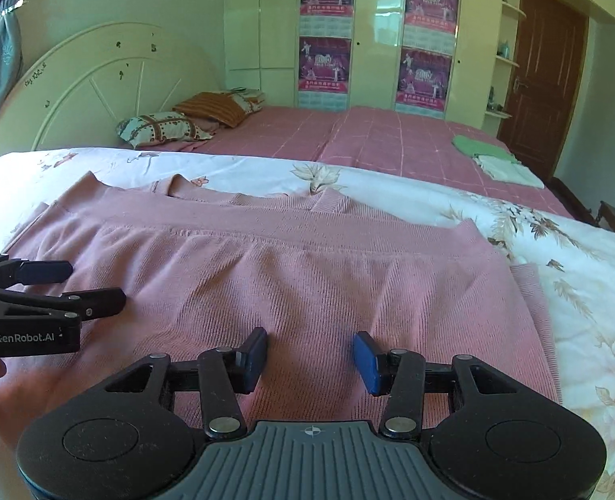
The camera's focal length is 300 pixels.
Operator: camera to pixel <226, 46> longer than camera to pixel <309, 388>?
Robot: yes
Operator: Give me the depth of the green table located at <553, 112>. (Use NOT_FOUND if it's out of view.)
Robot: NOT_FOUND
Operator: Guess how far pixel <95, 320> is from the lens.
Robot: about 148 mm
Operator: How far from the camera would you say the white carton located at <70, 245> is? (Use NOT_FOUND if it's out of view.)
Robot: NOT_FOUND
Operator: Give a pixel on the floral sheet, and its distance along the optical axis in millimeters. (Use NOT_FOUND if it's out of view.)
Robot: <554, 245>, 228 mm
